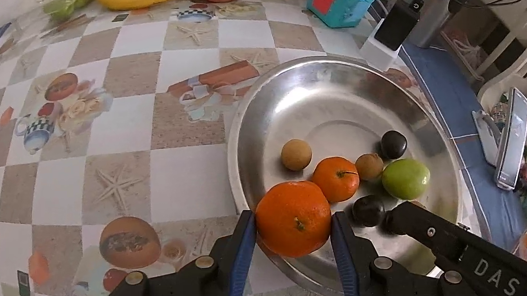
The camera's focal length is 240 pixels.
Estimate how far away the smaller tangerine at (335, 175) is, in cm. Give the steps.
True size ~ 3.7 cm
Edge pixels: (322, 159), (352, 196)
Size in the image = sqrt((352 - 322)**2 + (196 - 159)**2) = 48 px
Depth = focal length * true size / size in the image = 240 * 3.7 / 48 = 18.5 cm
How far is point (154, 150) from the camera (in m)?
0.180
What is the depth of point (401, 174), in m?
0.196
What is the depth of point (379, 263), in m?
0.078
